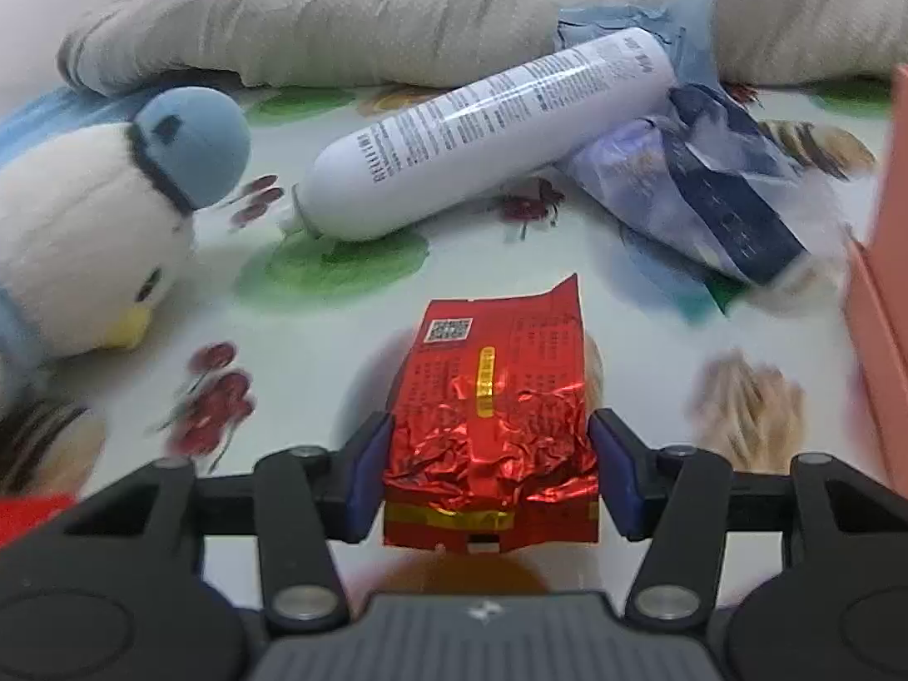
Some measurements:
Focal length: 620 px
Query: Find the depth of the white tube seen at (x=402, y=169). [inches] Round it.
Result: Its depth is about 12 inches.
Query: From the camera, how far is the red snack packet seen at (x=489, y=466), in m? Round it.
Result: I'd estimate 0.13 meters.
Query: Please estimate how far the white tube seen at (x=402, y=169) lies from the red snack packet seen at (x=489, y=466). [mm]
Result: My estimate is 207 millimeters.
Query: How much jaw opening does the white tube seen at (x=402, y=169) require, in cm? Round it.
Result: About 6 centimeters, judging by the image.
